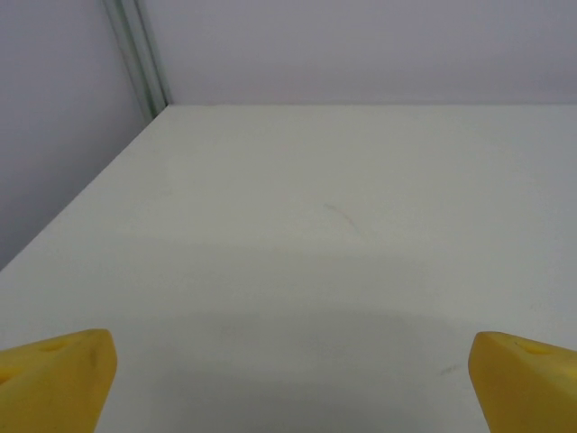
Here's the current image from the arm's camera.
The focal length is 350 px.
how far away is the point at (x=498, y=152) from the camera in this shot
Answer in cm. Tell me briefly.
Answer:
From where the picture was taken, the point at (x=498, y=152) is about 31.0 centimetres away.
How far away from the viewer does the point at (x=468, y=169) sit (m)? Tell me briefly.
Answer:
The camera sees the point at (x=468, y=169) at a depth of 0.296 metres.
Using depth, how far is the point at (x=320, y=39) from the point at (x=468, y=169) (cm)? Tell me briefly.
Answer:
The estimated distance from the point at (x=468, y=169) to the point at (x=320, y=39) is 22.3 centimetres.
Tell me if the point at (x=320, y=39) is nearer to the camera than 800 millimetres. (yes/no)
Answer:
yes
